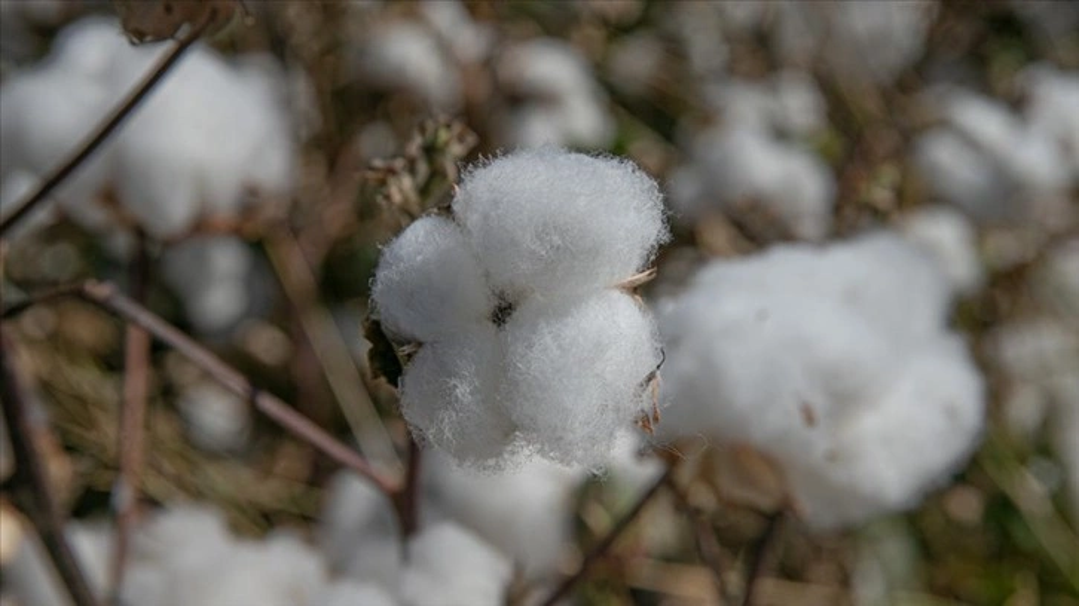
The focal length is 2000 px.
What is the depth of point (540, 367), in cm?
42.2
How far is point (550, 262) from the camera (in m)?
0.425
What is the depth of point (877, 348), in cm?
57.6
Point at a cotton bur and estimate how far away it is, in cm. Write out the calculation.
Pixel: (526, 309)
Opposite edges: (473, 464), (580, 155)
Span in pixels = √((580 − 473)² + (464 − 155)²) = 327 px
True span ≈ 7.0 cm
Distance from the camera = focal length × true span ÷ span in pixels = 2000 × 7.0 ÷ 327 = 42.8 cm
